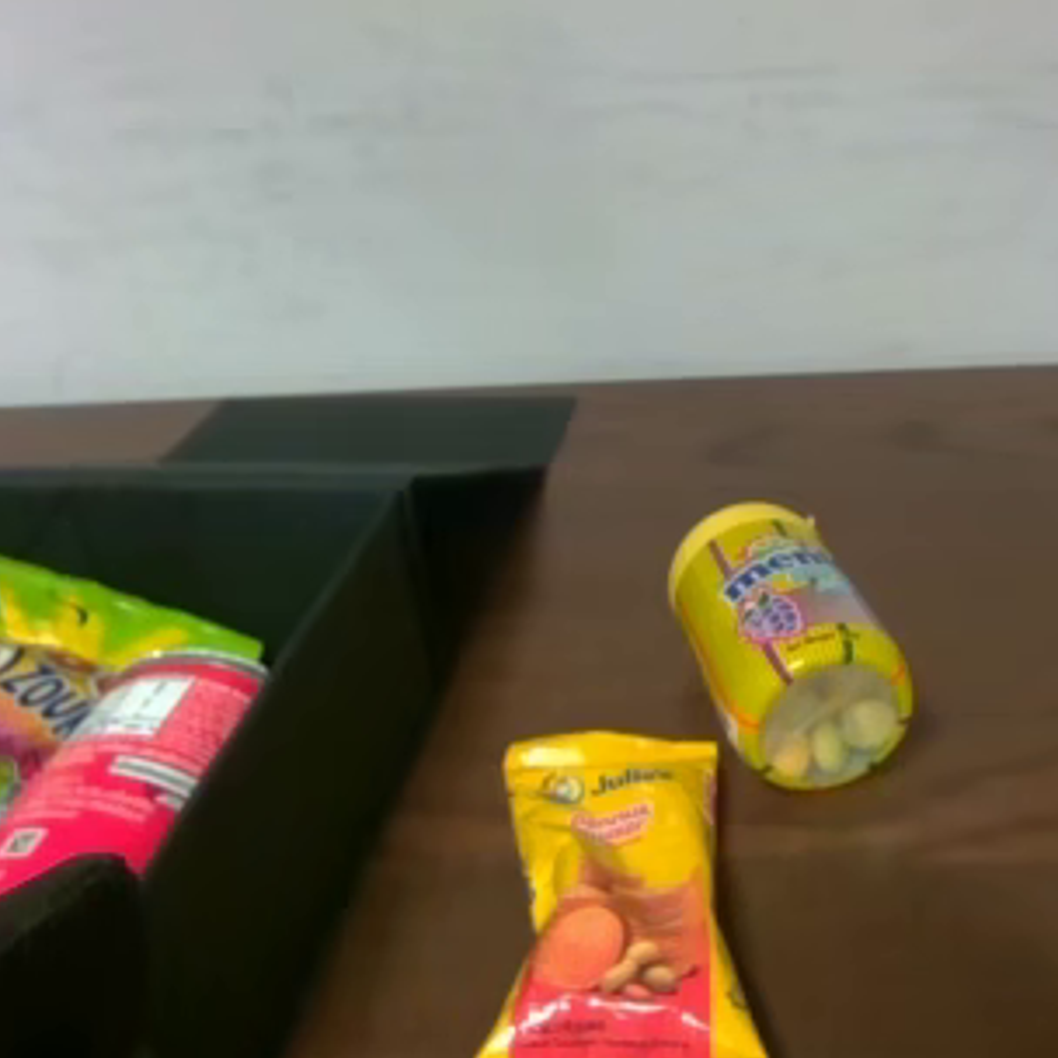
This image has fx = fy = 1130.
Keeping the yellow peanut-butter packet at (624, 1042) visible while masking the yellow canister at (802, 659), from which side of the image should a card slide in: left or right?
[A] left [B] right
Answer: B
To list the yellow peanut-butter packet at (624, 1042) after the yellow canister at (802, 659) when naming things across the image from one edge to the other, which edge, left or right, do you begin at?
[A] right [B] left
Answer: A
